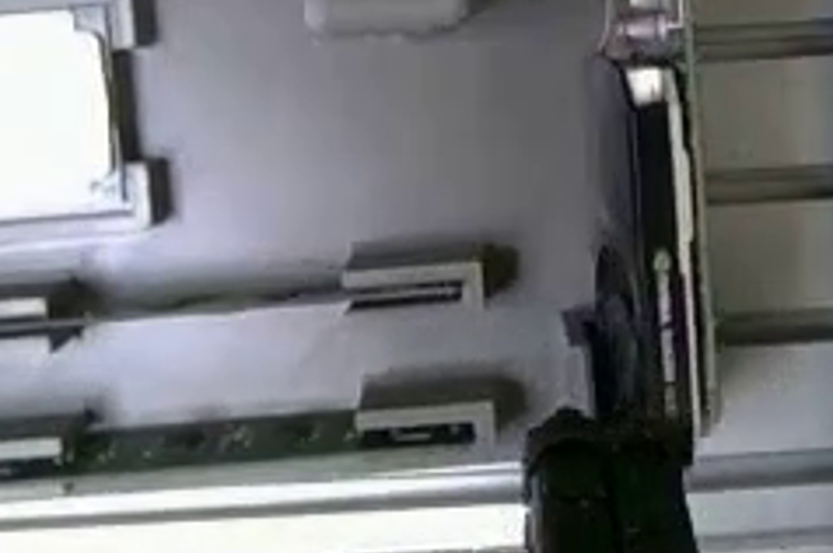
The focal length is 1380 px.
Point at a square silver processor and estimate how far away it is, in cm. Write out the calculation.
Pixel: (22, 82)
Endpoints: (33, 11), (49, 220)
Apparent size = √((49 − 33)² + (220 − 11)²) = 210 px
Real size ≈ 5.4 cm
Depth = focal length × real size ÷ apparent size = 1380 × 5.4 ÷ 210 = 35.5 cm
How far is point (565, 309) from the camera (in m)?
0.365
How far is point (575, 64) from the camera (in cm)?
36.4
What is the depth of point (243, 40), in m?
0.364
